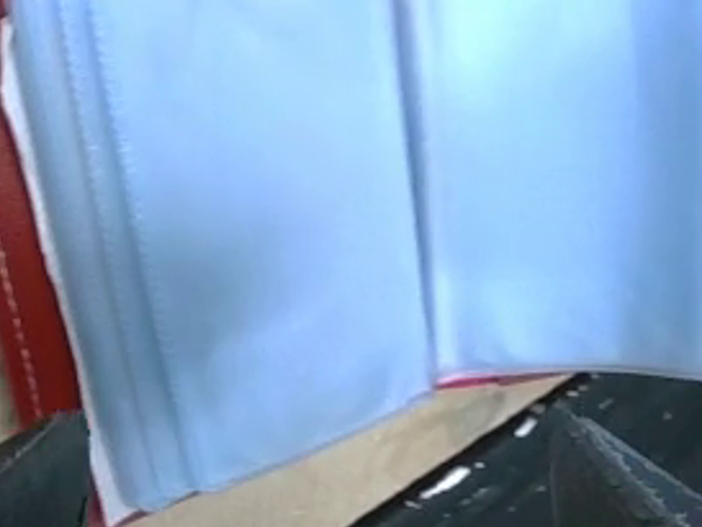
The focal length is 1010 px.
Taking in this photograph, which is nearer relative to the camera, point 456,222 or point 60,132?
point 60,132

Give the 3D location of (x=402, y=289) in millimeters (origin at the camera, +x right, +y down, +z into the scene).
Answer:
(10, 5, 198)

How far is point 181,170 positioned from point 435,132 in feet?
0.170

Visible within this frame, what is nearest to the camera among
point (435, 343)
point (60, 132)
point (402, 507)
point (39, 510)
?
point (39, 510)

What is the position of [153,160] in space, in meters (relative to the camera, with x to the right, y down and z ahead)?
(-0.033, -0.017, 0.167)

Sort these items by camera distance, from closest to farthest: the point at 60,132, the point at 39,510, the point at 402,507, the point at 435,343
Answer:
the point at 39,510 → the point at 60,132 → the point at 435,343 → the point at 402,507

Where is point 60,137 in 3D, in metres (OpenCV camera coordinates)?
(-0.046, -0.020, 0.160)

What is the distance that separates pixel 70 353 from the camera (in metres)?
0.174

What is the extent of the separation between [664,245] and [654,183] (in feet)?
0.043

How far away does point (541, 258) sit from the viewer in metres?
0.205

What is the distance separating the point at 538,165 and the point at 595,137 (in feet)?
0.040

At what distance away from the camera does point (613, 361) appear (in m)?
0.213

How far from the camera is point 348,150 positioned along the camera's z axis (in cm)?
18.4

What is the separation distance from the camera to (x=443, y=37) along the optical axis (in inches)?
7.42

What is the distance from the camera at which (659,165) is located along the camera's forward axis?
196 millimetres

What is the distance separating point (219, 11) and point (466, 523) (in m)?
0.139

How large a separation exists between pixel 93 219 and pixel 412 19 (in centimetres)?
6.9

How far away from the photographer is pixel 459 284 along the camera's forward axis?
206 mm

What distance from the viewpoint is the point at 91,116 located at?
16.1 cm

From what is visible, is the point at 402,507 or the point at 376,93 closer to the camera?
the point at 376,93

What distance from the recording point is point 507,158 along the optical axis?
0.198m

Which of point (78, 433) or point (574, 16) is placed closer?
point (78, 433)

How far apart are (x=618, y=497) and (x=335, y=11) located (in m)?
0.102
